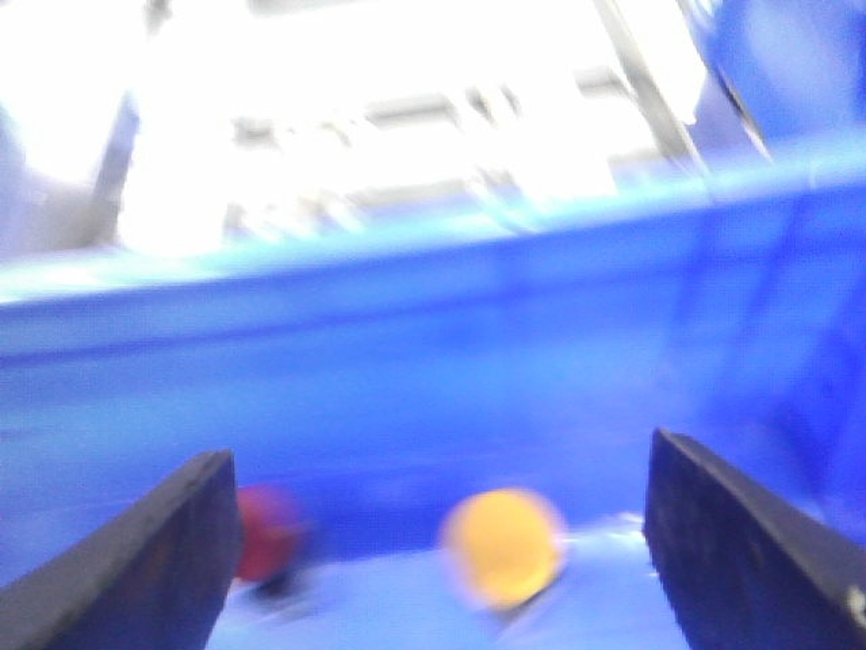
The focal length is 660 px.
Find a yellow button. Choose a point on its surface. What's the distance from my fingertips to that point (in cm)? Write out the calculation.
Where the fingertips would meet: pixel (442, 490), depth ≈ 11.7 cm
Yellow button: pixel (501, 534), depth ≈ 23.8 cm
Ahead = object depth - fingertip depth = 23.8 - 11.7 = 12.1 cm
Right of the fingertips ≈ 2.2 cm
Down from the fingertips ≈ 4.8 cm
Total distance = sqrt(ahead^2 + right^2 + down^2) = sqrt(12.1^2 + 2.2^2 + 4.8^2) = 13.2 cm
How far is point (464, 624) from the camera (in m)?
0.29
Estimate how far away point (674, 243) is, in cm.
22.3
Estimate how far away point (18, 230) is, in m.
0.47
